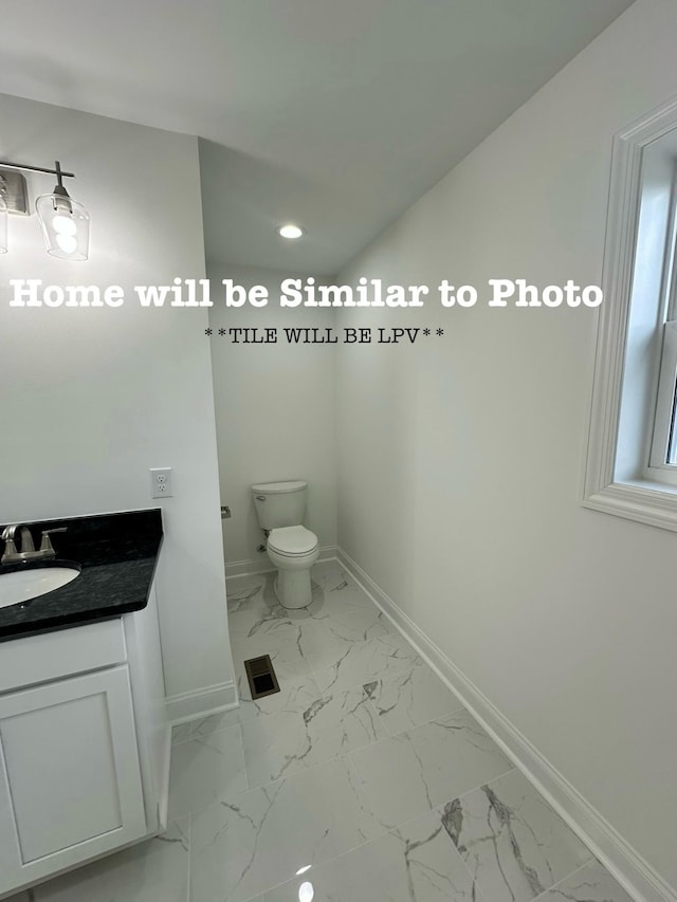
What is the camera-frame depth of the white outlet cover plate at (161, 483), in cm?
148.5
